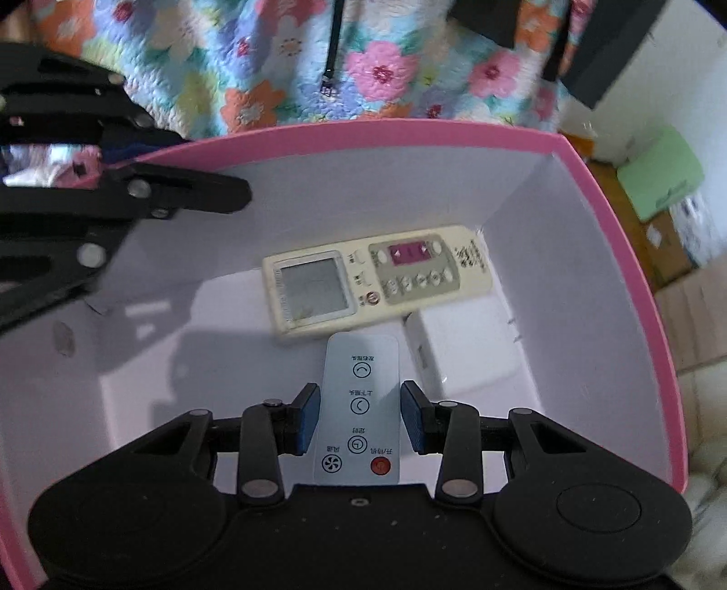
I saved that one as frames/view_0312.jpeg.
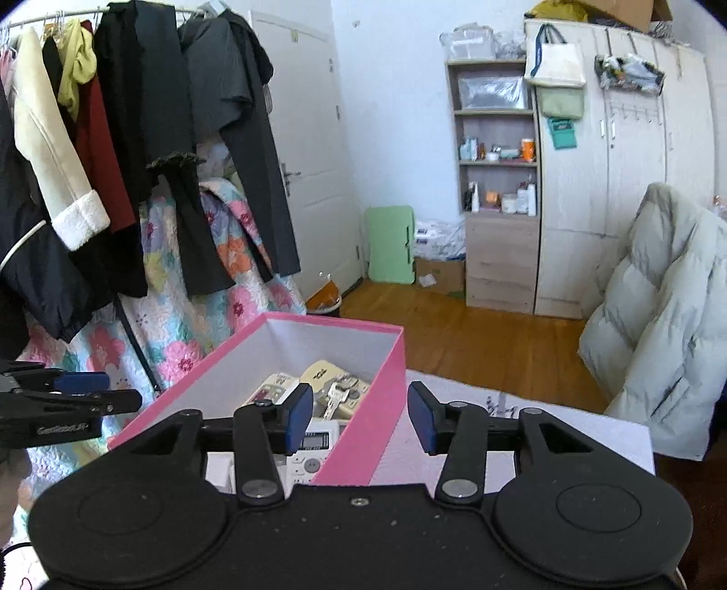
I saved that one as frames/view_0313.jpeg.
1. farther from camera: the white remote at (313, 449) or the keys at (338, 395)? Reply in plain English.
Depth comparison of the white remote at (313, 449) and the keys at (338, 395): the farther is the keys.
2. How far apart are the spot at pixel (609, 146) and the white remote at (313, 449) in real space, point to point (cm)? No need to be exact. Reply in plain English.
In the real scene, the spot at pixel (609, 146) and the white remote at (313, 449) are separated by 185 centimeters, point to point.
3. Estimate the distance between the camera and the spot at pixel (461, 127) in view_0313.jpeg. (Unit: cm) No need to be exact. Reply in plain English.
Along the camera's viewing axis, the spot at pixel (461, 127) in view_0313.jpeg is 172 centimeters out.
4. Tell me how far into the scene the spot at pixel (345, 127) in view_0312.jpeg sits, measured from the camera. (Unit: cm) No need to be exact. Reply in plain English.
In camera coordinates, the spot at pixel (345, 127) in view_0312.jpeg has a depth of 11 centimeters.
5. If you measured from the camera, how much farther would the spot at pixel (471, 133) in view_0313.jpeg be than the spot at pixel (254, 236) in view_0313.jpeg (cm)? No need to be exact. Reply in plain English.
Depth-wise, the spot at pixel (471, 133) in view_0313.jpeg exceeds the spot at pixel (254, 236) in view_0313.jpeg by 66 centimeters.
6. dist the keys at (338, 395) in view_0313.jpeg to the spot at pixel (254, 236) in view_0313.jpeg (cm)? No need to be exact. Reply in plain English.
Taking depth into account, the keys at (338, 395) in view_0313.jpeg and the spot at pixel (254, 236) in view_0313.jpeg are 86 centimeters apart.
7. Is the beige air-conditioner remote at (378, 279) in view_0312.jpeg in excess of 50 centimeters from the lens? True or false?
false
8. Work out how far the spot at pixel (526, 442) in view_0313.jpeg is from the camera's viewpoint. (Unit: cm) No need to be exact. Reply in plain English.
The spot at pixel (526, 442) in view_0313.jpeg sits 7 centimeters from the camera.
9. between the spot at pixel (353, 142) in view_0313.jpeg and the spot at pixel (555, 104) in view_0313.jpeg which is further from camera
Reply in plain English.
Comparing the spot at pixel (555, 104) in view_0313.jpeg and the spot at pixel (353, 142) in view_0313.jpeg, the more distant object is the spot at pixel (353, 142) in view_0313.jpeg.
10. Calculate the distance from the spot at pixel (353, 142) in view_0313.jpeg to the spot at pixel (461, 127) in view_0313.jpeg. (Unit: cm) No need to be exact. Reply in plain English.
The direct distance between the spot at pixel (353, 142) in view_0313.jpeg and the spot at pixel (461, 127) in view_0313.jpeg works out to 81 centimeters.
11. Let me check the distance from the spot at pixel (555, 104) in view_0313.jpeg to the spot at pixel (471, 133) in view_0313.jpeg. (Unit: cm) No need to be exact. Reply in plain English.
Between the spot at pixel (555, 104) in view_0313.jpeg and the spot at pixel (471, 133) in view_0313.jpeg, the distance is 62 centimeters.
